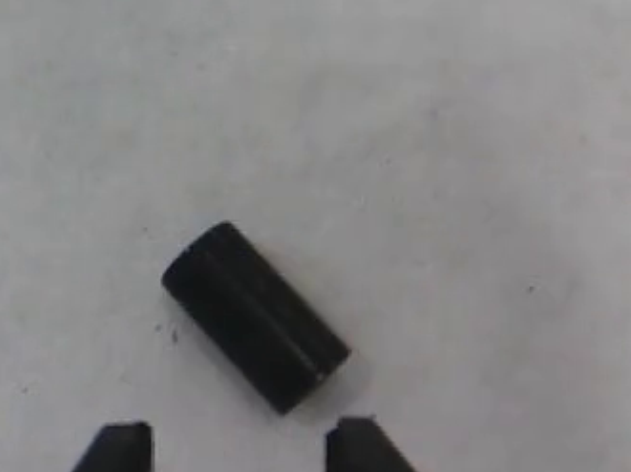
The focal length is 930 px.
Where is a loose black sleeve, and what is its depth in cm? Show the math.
Pixel: (257, 318)
Edges: (191, 245), (318, 386)
Span in the image = √((318 - 191)² + (386 - 245)²) = 190 px
Physical span ≈ 3.3 cm
Distance from the camera = focal length · physical span / span in the image = 930 · 3.3 / 190 = 16.2 cm
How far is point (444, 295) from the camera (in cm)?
18.0
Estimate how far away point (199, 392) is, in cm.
17.6
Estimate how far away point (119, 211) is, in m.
0.184
